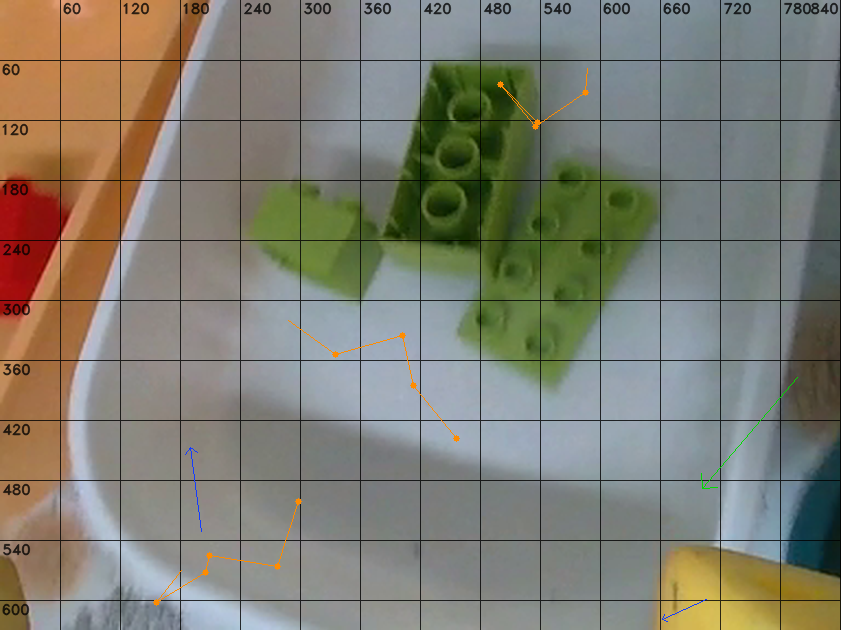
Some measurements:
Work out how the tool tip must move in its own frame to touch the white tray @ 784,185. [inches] Right by 3.9 in, then up by 0.4 in, then forward by 4.1 in.
